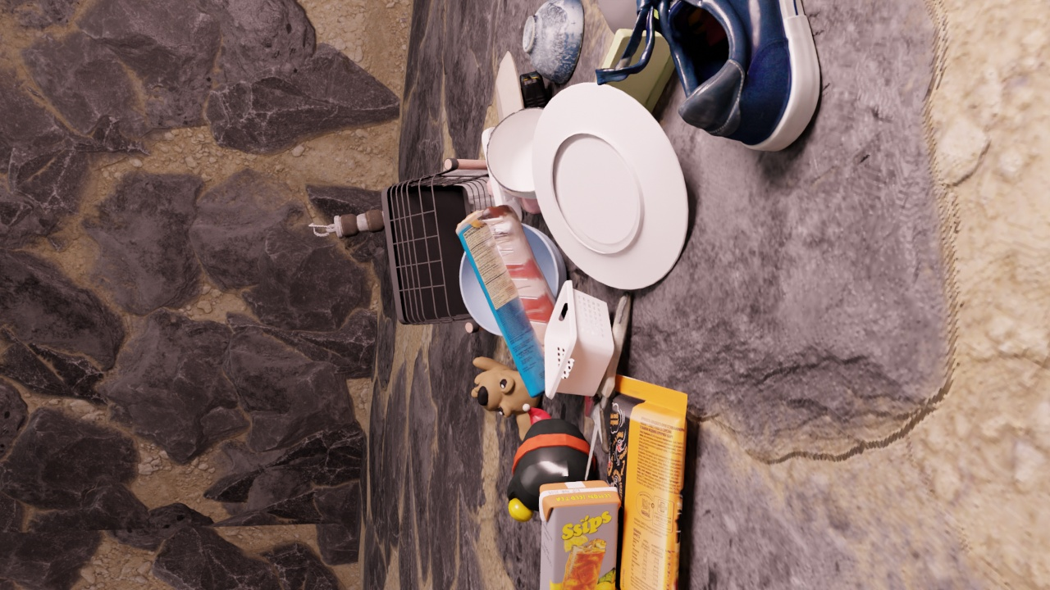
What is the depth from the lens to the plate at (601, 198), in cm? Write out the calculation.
Edge pixels: (610, 85), (610, 286)
True size across the line of sight ≈ 19.7 cm
Size in the image = 286 - 85 = 201 px
Focal length ≈ 750 px
Distance = focal length · true size / size in the image = 750 · 19.7 / 201 = 73.5 cm
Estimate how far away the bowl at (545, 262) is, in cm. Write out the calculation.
Edge pixels: (465, 308), (556, 244)
True size across the line of sight ≈ 14.6 cm
Size in the image = √((556 - 465)² + (308 - 244)²) = 111 px
Distance = focal length · true size / size in the image = 750 · 14.6 / 111 = 98.6 cm
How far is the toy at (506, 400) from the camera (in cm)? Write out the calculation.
Edge pixels: (475, 358), (522, 440)
True size across the line of sight ≈ 13.3 cm
Size in the image = √((522 - 475)² + (440 - 358)²) = 95 px
Distance = focal length · true size / size in the image = 750 · 13.3 / 95 = 105.0 cm
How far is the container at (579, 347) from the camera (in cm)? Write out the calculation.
Edge pixels: (570, 280), (572, 394)
True size across the line of sight ≈ 12.1 cm
Size in the image = √((572 - 570)² + (394 - 280)²) = 114 px
Distance = focal length · true size / size in the image = 750 · 12.1 / 114 = 79.6 cm
